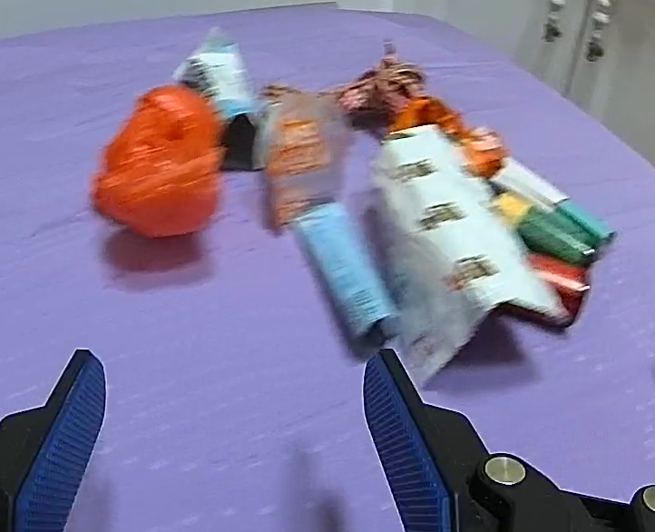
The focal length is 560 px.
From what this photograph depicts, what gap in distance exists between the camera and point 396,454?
0.336 ft

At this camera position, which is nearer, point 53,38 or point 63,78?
point 63,78

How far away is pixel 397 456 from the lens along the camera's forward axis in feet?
0.332

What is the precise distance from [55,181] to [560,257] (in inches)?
9.42

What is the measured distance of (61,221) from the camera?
0.229 m

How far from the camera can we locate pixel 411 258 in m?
0.201

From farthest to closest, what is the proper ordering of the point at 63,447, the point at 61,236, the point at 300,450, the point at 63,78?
the point at 63,78, the point at 61,236, the point at 300,450, the point at 63,447

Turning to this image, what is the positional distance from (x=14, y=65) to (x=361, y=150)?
0.893 ft

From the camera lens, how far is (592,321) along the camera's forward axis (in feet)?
0.731

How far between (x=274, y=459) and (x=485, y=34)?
0.842m

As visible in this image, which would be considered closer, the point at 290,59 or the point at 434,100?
the point at 434,100

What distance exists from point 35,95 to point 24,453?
314 millimetres

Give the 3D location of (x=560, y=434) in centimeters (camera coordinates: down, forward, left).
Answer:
(5.9, 18.0, -8.3)

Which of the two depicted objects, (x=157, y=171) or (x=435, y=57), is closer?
(x=157, y=171)

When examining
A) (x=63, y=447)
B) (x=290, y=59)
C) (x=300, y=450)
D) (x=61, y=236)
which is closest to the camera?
(x=63, y=447)

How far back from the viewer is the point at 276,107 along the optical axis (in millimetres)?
228

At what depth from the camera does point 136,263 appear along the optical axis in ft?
0.709

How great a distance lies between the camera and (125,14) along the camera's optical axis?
708 millimetres

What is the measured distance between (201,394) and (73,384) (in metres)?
0.078

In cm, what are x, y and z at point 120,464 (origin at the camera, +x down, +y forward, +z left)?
(6.0, 15.2, 6.0)

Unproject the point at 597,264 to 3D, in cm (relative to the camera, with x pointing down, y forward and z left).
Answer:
(0.1, 25.0, -13.2)

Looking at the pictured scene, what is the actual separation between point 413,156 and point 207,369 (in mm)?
120

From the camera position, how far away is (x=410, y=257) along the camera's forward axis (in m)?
0.202
